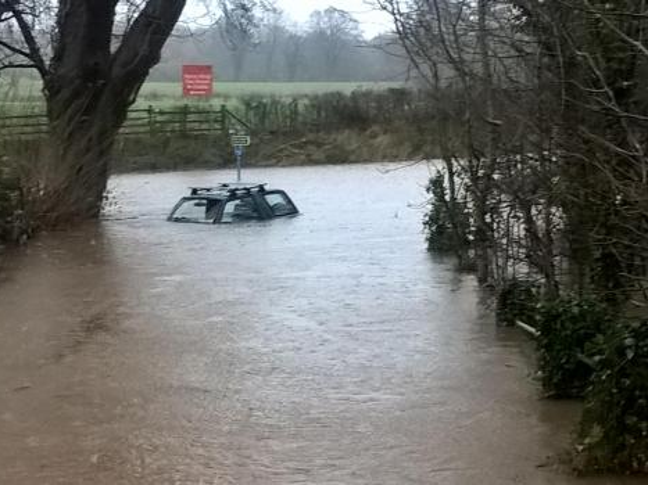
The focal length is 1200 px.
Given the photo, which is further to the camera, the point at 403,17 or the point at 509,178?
the point at 403,17

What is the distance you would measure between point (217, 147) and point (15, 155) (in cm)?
2350

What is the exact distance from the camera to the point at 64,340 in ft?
41.5

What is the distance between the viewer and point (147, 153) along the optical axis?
43566mm

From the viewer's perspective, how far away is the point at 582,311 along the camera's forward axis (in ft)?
29.6

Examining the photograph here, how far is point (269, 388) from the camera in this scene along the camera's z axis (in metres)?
10.4

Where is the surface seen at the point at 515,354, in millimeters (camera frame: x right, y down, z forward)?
(1854, 1081, 11608)

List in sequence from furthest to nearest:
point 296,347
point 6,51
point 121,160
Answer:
point 121,160
point 6,51
point 296,347

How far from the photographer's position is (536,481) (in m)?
7.55

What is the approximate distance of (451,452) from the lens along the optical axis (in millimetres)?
8343

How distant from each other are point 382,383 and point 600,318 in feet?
7.65

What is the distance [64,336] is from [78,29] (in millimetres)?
12684

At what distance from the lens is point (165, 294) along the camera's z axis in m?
15.7

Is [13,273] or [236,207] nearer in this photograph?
[13,273]

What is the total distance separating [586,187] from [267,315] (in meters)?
5.52

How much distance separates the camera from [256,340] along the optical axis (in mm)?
12610

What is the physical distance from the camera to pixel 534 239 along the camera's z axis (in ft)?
39.6

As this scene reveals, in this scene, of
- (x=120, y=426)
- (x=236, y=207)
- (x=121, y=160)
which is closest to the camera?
(x=120, y=426)

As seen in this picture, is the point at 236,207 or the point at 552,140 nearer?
the point at 552,140

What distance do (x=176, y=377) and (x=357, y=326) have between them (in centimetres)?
302

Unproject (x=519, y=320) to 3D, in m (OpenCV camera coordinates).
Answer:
(2.01, 0.80, 12.30)

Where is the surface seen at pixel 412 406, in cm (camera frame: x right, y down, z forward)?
(71, 132, 965)

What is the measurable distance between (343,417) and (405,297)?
19.7 ft
